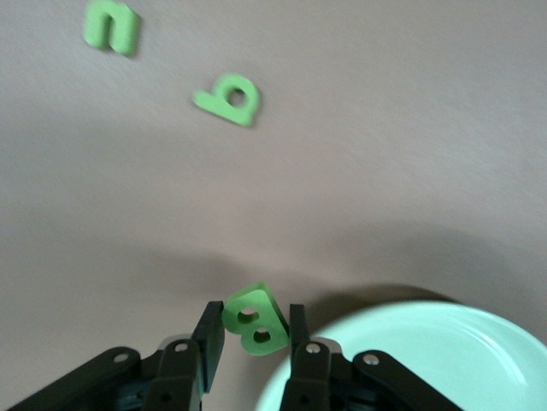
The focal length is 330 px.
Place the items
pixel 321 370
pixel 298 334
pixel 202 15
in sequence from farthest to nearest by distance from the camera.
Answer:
pixel 202 15, pixel 298 334, pixel 321 370

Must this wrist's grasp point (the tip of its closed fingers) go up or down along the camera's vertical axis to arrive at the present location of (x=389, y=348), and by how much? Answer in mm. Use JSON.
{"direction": "down", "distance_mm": 27}

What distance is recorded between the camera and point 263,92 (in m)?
0.19

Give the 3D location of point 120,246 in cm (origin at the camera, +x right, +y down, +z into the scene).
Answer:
(-9.8, 2.3, 20.6)

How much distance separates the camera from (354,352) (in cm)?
21.2

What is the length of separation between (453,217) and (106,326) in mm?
232

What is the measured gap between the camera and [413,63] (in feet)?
0.60

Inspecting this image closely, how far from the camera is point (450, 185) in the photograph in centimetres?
19.6

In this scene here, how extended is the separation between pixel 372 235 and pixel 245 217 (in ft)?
0.26

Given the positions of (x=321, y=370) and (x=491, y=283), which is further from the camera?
(x=491, y=283)

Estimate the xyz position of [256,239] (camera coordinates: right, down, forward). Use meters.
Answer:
(-0.012, 0.019, 0.204)

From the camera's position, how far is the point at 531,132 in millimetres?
189

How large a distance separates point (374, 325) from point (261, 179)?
0.374 feet

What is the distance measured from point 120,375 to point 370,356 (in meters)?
0.08

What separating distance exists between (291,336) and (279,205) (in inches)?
3.47

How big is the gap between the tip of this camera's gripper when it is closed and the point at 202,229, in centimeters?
7.2

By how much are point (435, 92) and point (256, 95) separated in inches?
3.96

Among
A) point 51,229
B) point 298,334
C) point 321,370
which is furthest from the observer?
point 51,229

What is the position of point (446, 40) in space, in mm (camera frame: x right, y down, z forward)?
(94, -92, 181)

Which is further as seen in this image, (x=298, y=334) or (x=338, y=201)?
(x=338, y=201)

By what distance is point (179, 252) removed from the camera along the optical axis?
0.677ft

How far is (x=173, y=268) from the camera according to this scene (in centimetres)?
20.8

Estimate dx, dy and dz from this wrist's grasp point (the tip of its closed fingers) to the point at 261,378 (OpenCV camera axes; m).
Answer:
(0.000, 0.052, 0.058)

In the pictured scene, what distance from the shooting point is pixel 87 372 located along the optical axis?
0.10 m

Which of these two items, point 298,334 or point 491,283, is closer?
point 298,334

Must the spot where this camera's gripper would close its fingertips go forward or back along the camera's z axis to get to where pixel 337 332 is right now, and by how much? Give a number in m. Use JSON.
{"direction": "forward", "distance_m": 0.020}

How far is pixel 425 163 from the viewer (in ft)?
0.63
